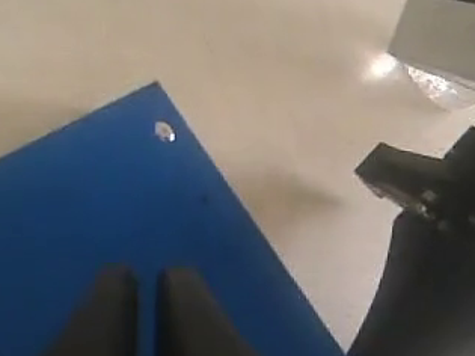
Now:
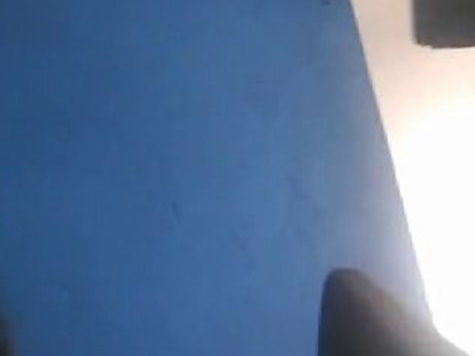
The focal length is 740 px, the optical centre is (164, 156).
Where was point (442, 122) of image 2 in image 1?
hidden
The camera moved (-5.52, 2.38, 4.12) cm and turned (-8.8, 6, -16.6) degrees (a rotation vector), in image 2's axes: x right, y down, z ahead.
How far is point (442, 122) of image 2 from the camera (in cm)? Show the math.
Match in image 1: hidden, so can't triangulate
Depth by eye ≈ 33.3 cm
